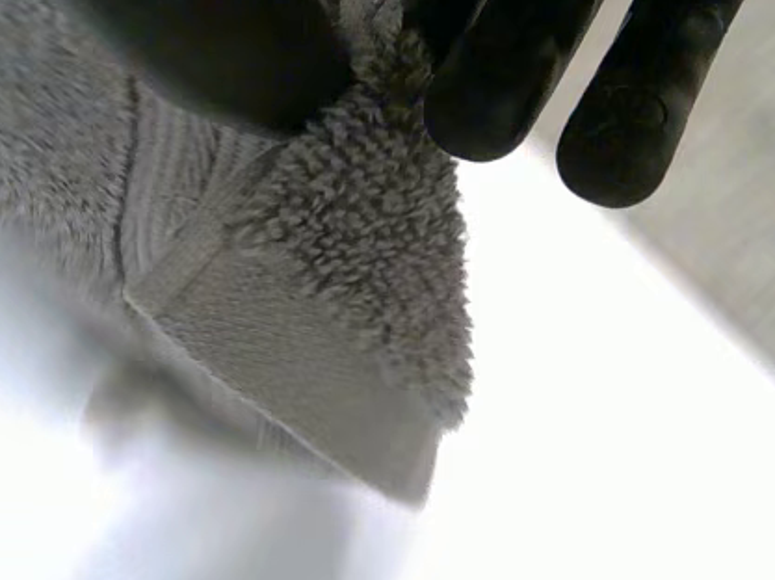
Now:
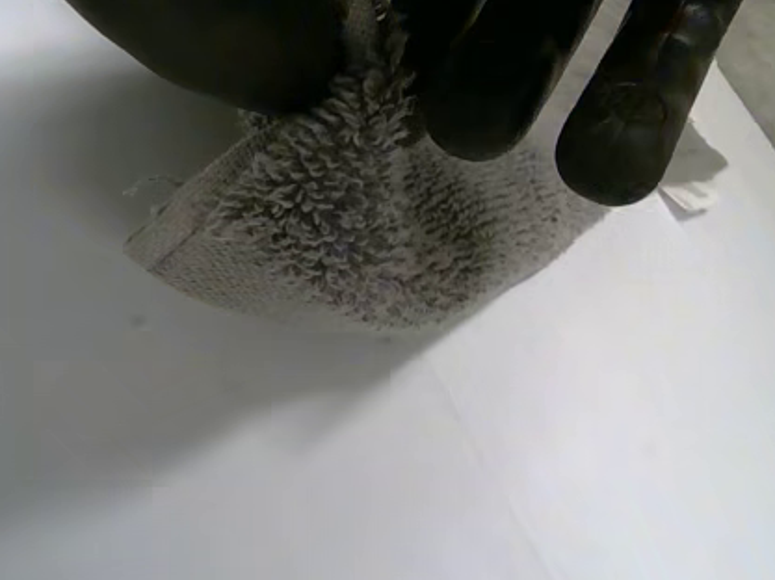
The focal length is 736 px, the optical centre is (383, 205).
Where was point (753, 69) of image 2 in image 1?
[712, 127]
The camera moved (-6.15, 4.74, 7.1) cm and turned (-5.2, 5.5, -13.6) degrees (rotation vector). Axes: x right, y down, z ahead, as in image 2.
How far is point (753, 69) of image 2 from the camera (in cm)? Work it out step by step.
Same point in image 1: (712, 127)
Lens distortion: small
Corrected for the turn = (712, 127) rotated by (5.2, -5.5, 13.6) degrees = (650, 133)
Shift in x = 650 − 753 = -103 px
Pixels from centre = 650 − 383 = 267 px
Depth = (focal length × move right − pixels from centre × move ahead) ÷ shift = (736 × (-6.15) − 267 × 7.1) ÷ (-103) = (-4526.4 − 1895.7) ÷ (-103) = -6422.1 ÷ (-103) = 62.4 cm
